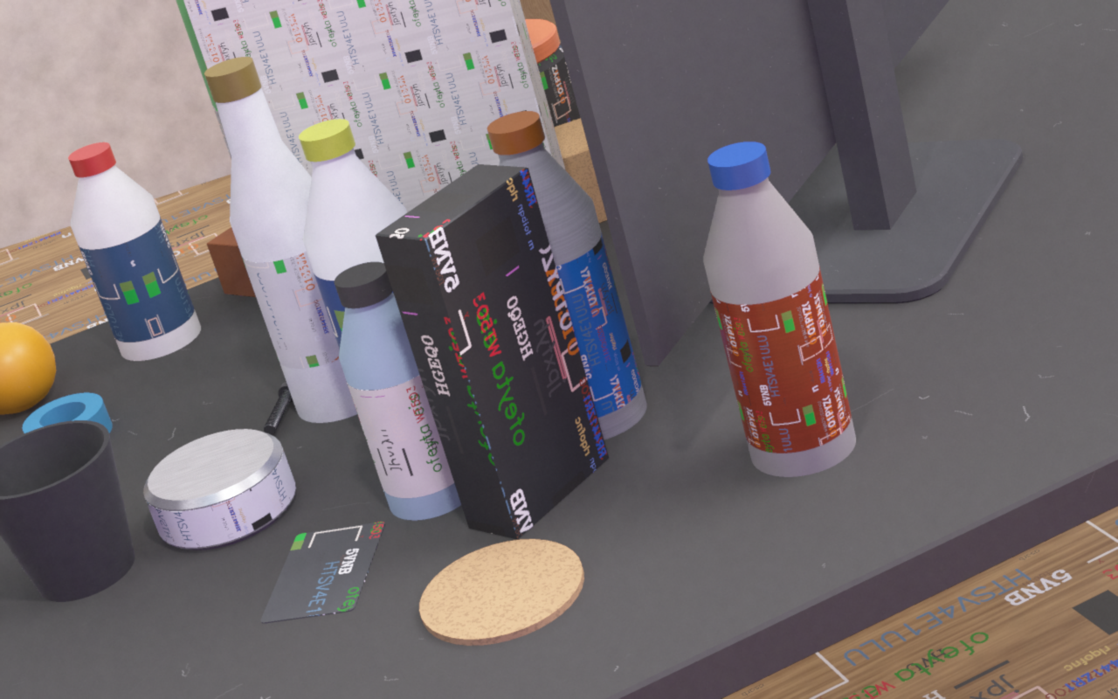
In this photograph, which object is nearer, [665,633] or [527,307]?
[665,633]

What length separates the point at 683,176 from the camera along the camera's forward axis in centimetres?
109.0

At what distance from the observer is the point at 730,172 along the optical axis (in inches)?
39.65

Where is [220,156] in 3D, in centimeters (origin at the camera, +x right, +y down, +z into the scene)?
(-61.7, -35.1, 364.7)

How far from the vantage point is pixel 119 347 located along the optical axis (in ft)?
4.725

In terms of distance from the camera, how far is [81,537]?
112.7 centimetres

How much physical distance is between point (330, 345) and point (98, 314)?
6.756ft

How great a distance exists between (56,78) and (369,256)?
8.328 feet

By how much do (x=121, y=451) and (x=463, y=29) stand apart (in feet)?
1.161

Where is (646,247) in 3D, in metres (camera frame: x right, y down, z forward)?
(0.046, -0.054, 1.054)

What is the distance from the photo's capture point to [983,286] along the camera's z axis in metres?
1.209

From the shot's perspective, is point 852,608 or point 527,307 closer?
point 852,608

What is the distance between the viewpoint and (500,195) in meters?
1.043

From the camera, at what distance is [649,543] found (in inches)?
41.27

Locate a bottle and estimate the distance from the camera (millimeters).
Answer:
[774, 321], 1028 millimeters

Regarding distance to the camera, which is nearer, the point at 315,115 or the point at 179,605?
the point at 179,605

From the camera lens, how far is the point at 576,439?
3.652 feet

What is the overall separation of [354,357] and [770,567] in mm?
257
